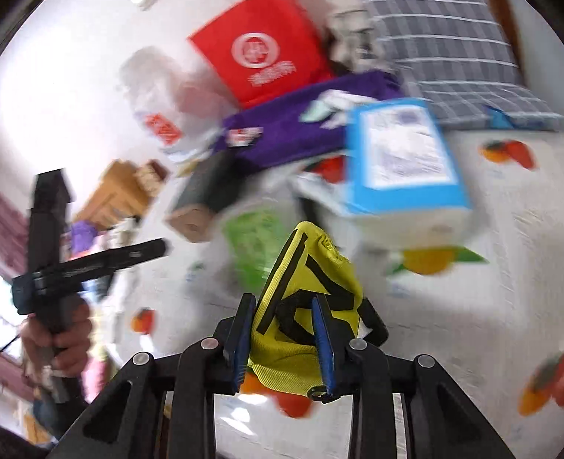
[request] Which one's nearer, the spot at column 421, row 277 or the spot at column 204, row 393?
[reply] The spot at column 204, row 393
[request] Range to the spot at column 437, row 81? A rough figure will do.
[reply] 252 mm
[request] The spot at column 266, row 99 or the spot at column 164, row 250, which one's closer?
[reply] The spot at column 164, row 250
